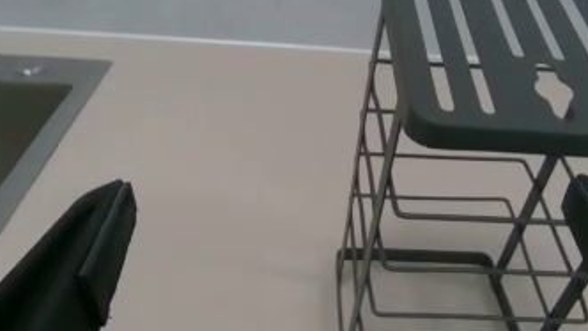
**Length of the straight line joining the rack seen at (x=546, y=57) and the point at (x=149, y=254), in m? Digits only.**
0.284

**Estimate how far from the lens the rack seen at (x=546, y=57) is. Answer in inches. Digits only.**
9.0

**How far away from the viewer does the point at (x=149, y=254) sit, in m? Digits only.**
0.405

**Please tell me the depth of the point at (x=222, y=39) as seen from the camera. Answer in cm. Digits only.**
70.5

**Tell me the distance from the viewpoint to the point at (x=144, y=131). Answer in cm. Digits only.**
53.5

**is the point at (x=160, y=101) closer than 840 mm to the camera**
yes

